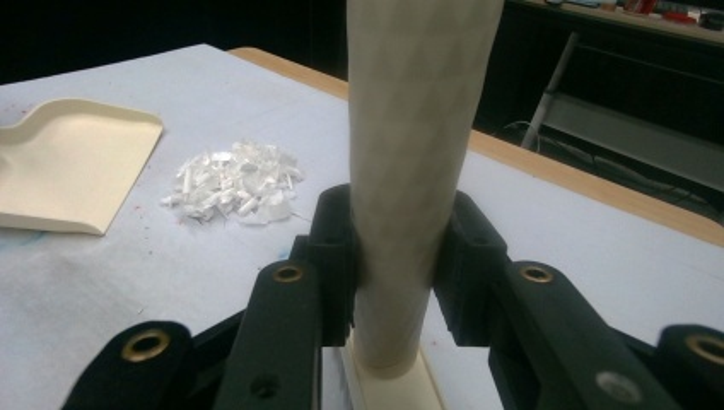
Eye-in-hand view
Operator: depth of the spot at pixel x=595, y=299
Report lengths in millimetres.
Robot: Approx. 289 millimetres
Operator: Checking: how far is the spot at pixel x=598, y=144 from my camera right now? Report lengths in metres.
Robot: Approx. 1.495 metres
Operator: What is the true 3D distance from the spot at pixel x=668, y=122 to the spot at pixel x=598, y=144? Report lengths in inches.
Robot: Approx. 9.0 inches
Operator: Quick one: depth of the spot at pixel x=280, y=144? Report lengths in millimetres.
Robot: Approx. 422 millimetres
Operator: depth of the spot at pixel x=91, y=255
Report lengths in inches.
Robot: Approx. 10.7 inches
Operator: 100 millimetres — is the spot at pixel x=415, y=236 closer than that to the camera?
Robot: Yes
